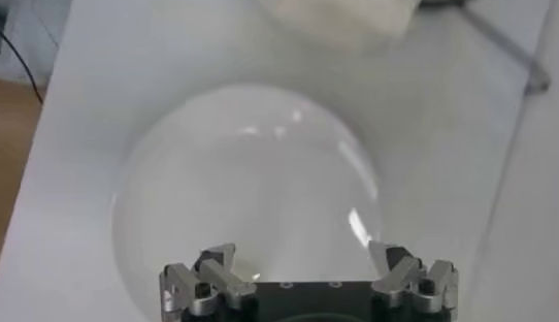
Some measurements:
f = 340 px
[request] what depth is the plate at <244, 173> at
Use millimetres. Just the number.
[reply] 401
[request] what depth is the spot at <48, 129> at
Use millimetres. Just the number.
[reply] 362
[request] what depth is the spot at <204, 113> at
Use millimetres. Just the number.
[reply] 376
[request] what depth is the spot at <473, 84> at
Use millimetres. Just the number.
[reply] 468
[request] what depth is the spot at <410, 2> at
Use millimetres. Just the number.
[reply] 232
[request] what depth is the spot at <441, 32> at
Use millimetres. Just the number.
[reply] 456
